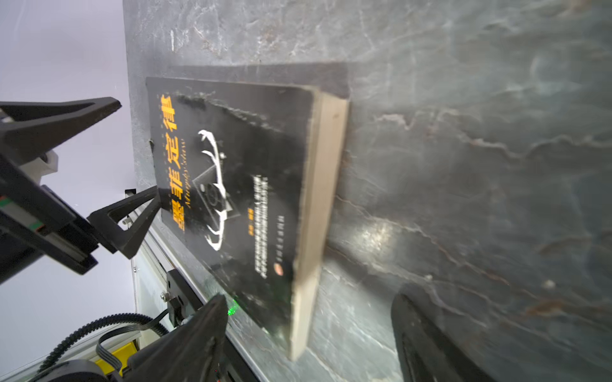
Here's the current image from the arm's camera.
How far is the book from my fingertips? 8.1 cm.
